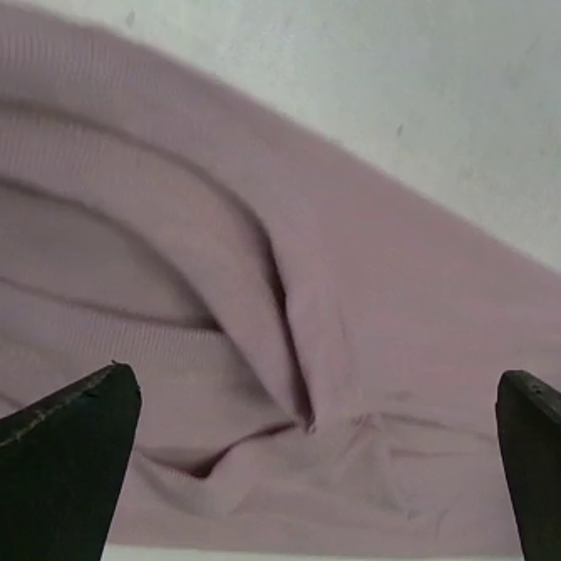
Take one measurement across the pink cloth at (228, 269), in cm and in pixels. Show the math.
True size ≈ 18.2 cm
Edges: (145, 542), (276, 116)
Size in the image = √((276 − 145)² + (542 − 116)²) = 446 px
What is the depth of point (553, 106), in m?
0.316
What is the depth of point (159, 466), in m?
0.264
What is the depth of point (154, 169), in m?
0.221
